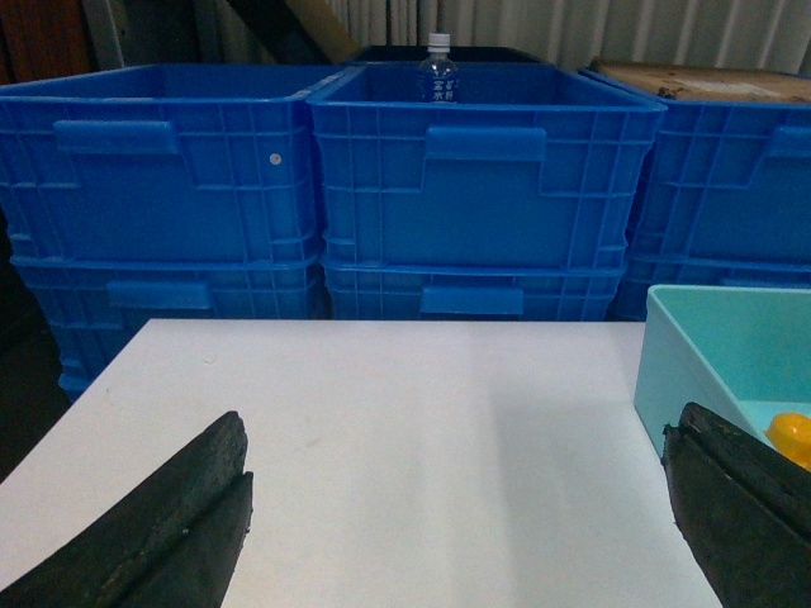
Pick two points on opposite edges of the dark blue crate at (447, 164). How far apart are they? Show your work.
Real span ≈ 29.2 cm
Edges: (323, 162), (639, 168)
Span in the image = √((639 − 323)² + (168 − 162)²) = 316 px
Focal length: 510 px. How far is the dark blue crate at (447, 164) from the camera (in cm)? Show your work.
Distance = focal length × real span ÷ span in the image = 510 × 29.2 ÷ 316 = 47.1 cm
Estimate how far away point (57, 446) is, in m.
0.378
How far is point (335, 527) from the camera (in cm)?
31.9
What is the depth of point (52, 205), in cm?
48.8
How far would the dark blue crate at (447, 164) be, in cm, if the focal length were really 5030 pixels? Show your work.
Distance = focal length × real span ÷ span in the image = 5030 × 29.2 ÷ 316 = 464.8 cm
